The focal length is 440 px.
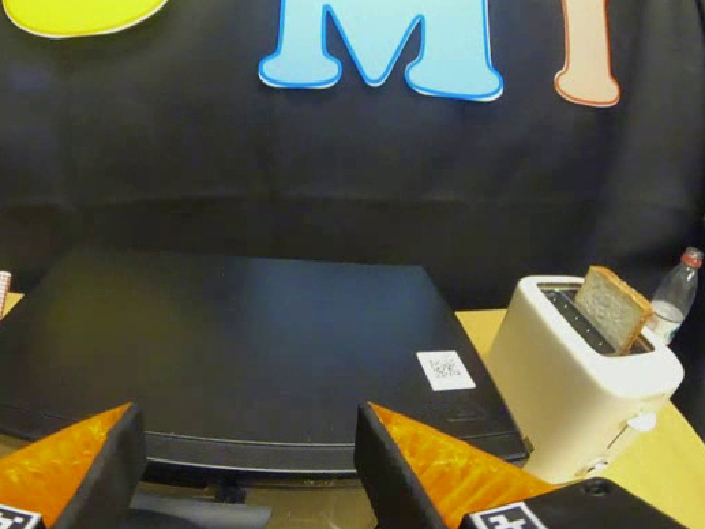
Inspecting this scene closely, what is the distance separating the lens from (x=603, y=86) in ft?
2.04

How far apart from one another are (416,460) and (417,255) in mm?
592

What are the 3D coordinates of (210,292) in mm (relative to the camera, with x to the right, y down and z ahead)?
(-103, 25, 312)

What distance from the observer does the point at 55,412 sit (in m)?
0.17

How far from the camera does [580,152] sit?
67.5cm

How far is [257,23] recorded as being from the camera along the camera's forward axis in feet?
1.56

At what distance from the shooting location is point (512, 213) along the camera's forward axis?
2.289ft

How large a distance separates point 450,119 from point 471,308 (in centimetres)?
37.7

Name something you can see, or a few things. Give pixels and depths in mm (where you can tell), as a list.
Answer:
- white pop-up toaster [574,381]: 333 mm
- striped straw [0,297]: 300 mm
- black toaster oven [221,352]: 249 mm
- clear bottle [678,293]

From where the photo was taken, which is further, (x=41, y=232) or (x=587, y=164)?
(x=587, y=164)

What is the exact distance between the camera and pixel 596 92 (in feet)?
2.05

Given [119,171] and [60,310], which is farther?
[119,171]

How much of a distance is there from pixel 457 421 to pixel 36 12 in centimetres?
68.4

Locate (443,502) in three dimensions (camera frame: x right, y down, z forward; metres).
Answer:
(0.025, 0.063, 0.087)

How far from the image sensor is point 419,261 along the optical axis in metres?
0.69

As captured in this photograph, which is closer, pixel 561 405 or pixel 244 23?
pixel 561 405

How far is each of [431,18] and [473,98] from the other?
14.7 centimetres

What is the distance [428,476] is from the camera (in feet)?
0.33
